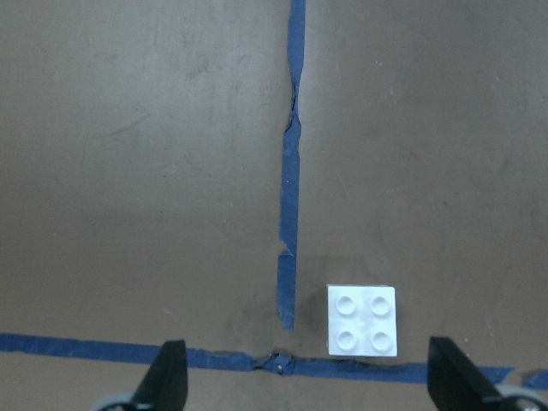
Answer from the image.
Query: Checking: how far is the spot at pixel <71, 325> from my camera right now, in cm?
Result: 22.2 centimetres
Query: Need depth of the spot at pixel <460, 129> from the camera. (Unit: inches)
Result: 8.5 inches
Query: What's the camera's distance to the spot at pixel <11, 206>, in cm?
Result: 23.8 centimetres
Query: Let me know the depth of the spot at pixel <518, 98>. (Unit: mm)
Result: 216 millimetres
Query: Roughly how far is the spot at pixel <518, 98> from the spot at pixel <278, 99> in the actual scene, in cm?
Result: 13.2 centimetres
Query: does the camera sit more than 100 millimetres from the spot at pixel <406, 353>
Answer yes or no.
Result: Yes
